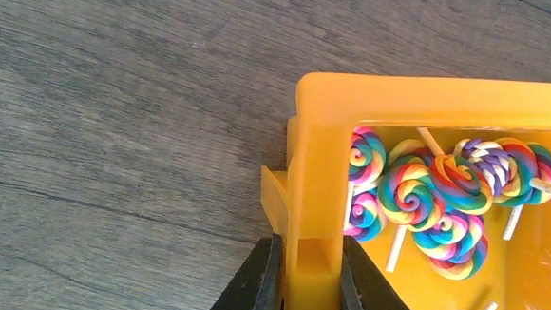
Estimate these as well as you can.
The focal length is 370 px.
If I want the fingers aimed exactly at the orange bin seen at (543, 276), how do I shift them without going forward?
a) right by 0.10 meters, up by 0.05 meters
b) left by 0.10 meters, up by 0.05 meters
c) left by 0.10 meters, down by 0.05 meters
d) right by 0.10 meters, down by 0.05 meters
d) right by 0.10 meters, down by 0.05 meters
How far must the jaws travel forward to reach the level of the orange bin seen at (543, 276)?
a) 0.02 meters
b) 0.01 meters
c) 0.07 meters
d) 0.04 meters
d) 0.04 meters
